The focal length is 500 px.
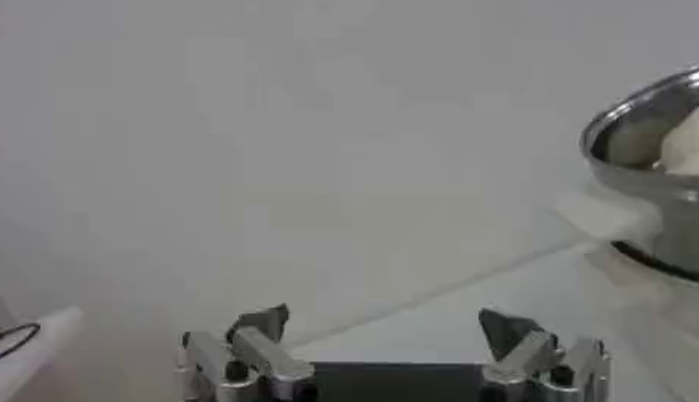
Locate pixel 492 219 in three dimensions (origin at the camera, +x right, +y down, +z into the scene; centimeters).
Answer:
(19.9, 2.6, 68.1)

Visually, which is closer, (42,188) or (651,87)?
(651,87)

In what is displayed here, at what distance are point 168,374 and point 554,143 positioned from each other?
0.67 metres

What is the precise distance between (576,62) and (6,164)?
0.76m

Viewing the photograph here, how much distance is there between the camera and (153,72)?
0.62m

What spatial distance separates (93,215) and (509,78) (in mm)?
586

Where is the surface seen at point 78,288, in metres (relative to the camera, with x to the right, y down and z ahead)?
(-0.394, 0.128, 0.730)

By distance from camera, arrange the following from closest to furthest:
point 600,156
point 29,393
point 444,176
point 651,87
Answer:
1. point 600,156
2. point 651,87
3. point 444,176
4. point 29,393

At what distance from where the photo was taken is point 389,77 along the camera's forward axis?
620 millimetres

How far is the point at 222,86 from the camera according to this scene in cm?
62.7

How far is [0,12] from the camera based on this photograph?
60.3cm

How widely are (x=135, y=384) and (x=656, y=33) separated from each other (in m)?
0.89

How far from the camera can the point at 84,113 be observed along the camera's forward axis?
0.64 meters

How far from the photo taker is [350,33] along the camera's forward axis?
60.3 cm

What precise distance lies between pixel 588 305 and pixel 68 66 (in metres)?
0.69

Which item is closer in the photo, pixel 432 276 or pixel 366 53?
pixel 366 53

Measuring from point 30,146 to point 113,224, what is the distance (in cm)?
14.4

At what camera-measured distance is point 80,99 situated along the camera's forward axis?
636 mm

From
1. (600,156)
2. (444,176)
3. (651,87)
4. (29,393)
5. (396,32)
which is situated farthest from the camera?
(29,393)

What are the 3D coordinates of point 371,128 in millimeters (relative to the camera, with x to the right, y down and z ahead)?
(29, -95, 643)

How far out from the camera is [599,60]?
1.990 feet

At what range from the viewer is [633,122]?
445mm

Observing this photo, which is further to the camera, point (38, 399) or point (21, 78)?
point (38, 399)
